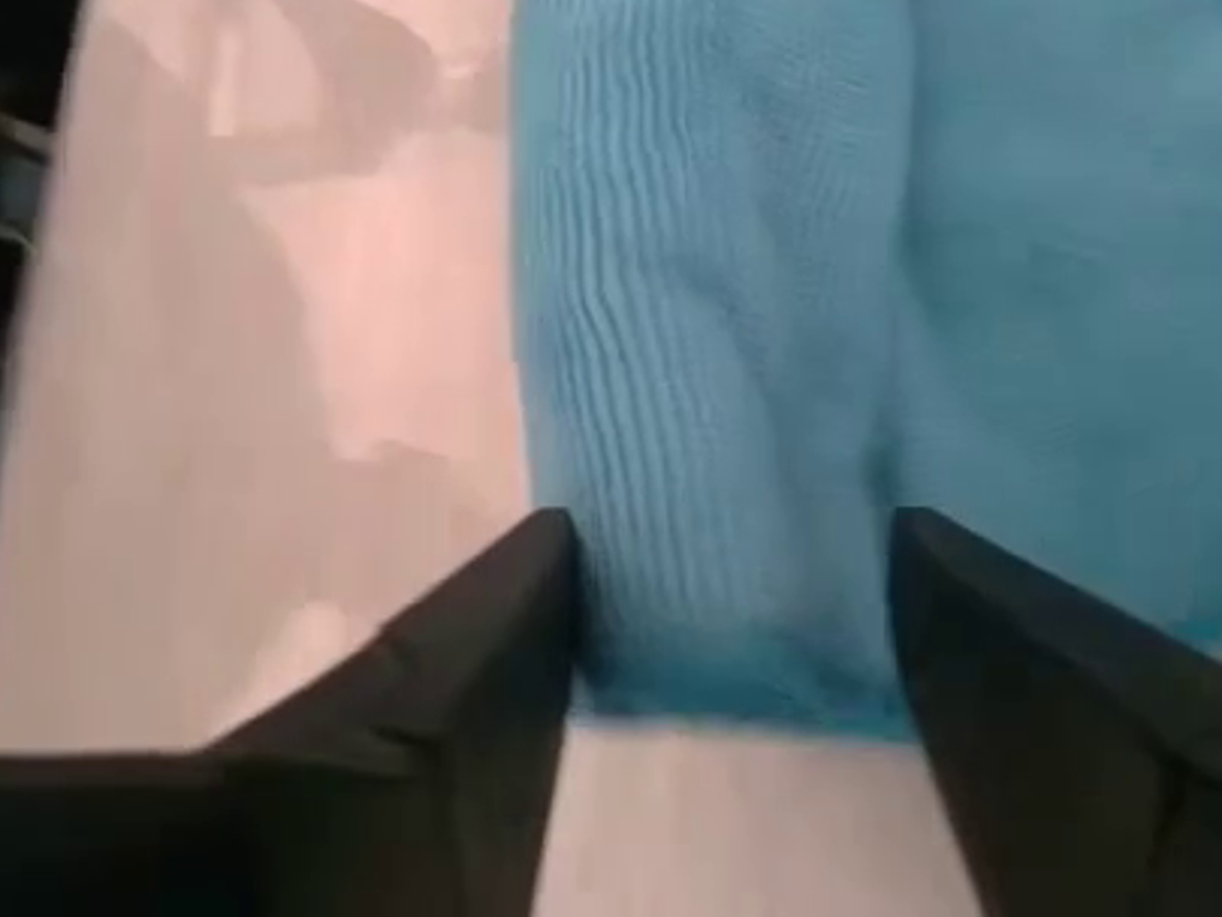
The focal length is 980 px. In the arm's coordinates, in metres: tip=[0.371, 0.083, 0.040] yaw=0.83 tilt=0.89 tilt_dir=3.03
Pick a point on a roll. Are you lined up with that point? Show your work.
Roll: at (719, 285)
Where the gripper would land if lowered straight down: (743, 543)
Gap right in the picture ≈ 0.001 m
Gap up in the picture ≈ 0.029 m
Picture right, in the arm's axes = (cos(yaw), sin(yaw)) = (cos(0.83), sin(0.83)) = (0.675, 0.738)
Picture up, in the arm's axes = (-sin(yaw), cos(yaw)) = (-0.738, 0.675)
Move = gap right × picture right + gap up × picture up = 0.001 × (0.675, 0.738) + 0.029 × (-0.738, 0.675) = (-0.021, 0.020) m
Target = tip + move = (0.371, 0.083) + (-0.021, 0.020) = (0.350, 0.103) m
Distance to move = √((-0.021)² + 0.020²) = 0.029 m
Lined up (within 0.02 m)? 0.029 ≥ 0.02, so no
